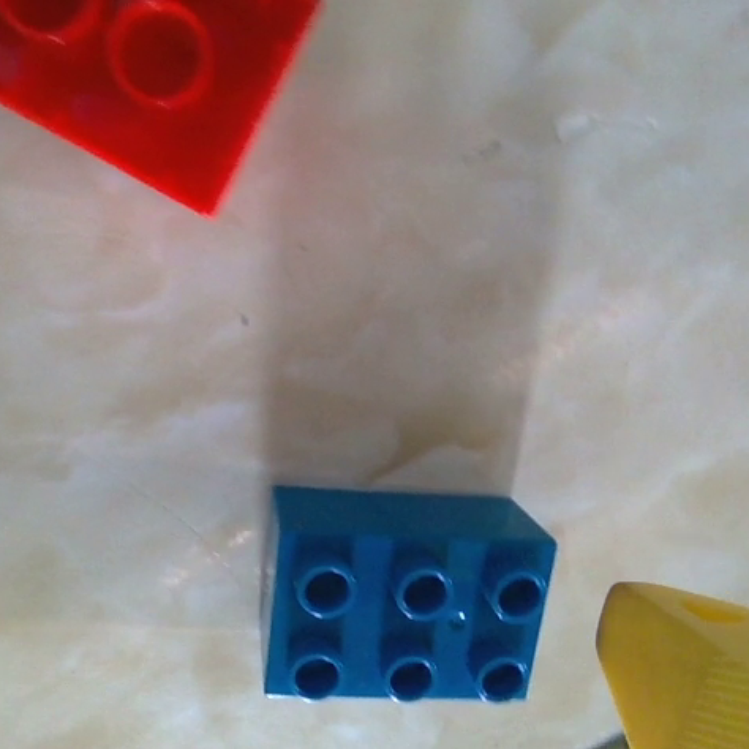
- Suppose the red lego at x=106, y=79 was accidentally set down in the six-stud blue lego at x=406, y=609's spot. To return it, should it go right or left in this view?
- left
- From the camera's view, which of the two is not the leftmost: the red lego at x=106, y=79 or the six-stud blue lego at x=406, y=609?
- the six-stud blue lego
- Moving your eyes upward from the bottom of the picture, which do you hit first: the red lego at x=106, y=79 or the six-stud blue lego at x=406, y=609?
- the six-stud blue lego
